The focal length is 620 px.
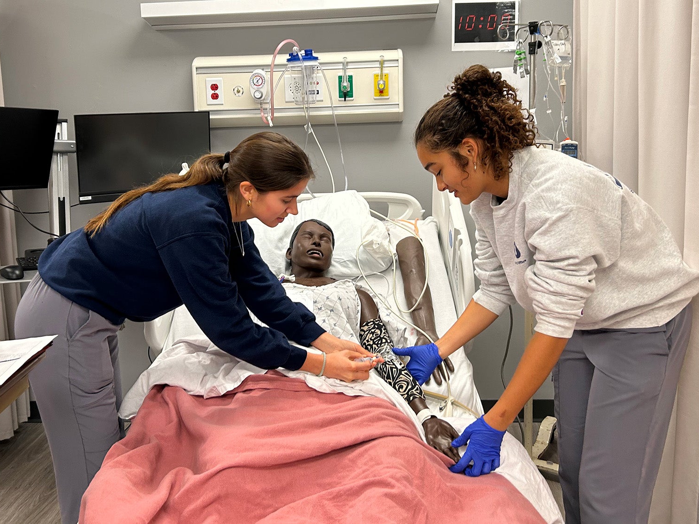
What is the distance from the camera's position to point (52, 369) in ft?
5.46

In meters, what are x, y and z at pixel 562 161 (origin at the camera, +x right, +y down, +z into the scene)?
(0.48, -0.22, 1.41)

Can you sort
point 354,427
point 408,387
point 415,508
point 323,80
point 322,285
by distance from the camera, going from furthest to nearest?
point 323,80 > point 322,285 > point 408,387 > point 354,427 > point 415,508

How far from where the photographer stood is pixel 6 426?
283cm

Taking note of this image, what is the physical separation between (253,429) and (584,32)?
190 cm

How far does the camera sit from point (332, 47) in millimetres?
2973

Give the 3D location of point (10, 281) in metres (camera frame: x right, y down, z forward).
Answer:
(-1.36, 0.08, 2.47)

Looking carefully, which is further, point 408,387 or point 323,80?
point 323,80

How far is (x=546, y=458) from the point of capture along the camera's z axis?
2.68 m

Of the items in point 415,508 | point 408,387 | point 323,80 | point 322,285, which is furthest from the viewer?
point 323,80

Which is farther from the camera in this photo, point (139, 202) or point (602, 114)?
point (602, 114)

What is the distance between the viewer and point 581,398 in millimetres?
1681

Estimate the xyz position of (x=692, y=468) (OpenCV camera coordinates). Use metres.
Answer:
(0.92, 0.55, 1.69)

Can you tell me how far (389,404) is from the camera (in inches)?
64.9

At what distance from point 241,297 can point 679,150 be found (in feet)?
4.17

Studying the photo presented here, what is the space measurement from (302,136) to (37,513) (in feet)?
6.53

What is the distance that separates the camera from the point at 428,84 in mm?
2983

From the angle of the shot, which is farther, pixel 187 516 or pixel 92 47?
pixel 92 47

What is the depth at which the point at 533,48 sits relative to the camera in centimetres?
233

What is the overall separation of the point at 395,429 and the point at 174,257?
0.67 m

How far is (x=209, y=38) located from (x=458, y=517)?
2504 mm

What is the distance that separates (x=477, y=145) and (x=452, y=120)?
8cm

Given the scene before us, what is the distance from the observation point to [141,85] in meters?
3.04
